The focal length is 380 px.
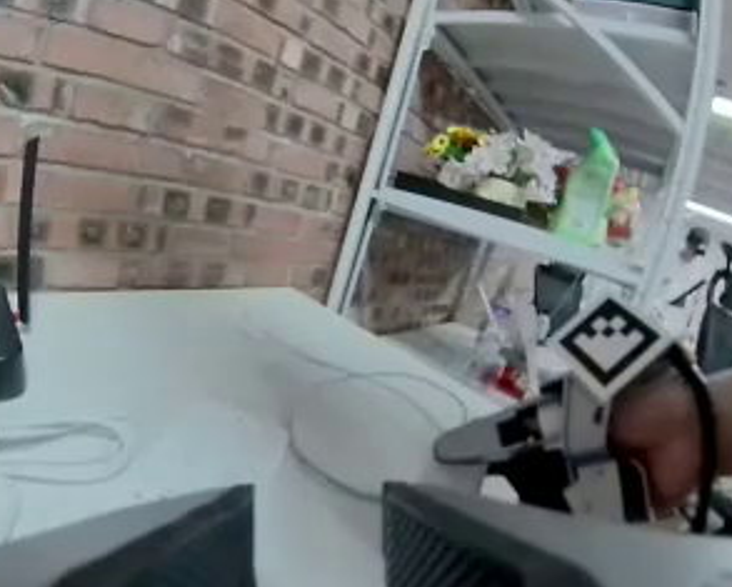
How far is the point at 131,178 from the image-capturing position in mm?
460

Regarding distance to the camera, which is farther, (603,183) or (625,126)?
(625,126)

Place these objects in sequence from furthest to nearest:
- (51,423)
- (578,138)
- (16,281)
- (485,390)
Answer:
(578,138) → (485,390) → (16,281) → (51,423)

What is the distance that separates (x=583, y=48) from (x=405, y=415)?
77.1cm

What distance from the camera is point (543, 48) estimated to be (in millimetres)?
713

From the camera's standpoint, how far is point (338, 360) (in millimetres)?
536

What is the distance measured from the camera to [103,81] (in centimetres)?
37.9

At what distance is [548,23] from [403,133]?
0.414 metres

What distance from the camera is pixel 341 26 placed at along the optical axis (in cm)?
64.5

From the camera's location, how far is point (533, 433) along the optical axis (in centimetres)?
25.9

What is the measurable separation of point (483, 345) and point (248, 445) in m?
0.893

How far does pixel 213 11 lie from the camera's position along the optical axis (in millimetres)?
454

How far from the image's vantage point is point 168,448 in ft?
0.856

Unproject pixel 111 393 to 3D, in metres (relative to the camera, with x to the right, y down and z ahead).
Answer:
(-0.233, 0.094, 0.290)

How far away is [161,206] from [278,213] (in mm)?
242

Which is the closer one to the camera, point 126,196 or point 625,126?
point 126,196

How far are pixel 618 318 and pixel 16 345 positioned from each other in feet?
1.520

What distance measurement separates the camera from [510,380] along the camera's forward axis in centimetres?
100.9

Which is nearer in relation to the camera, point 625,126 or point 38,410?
point 38,410

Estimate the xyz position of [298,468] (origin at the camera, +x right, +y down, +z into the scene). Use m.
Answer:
(-0.054, 0.150, 0.299)

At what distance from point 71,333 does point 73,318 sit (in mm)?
40

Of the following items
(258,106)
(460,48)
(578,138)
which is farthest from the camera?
(578,138)

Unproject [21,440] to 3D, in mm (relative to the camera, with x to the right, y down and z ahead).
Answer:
(-227, 101, 177)
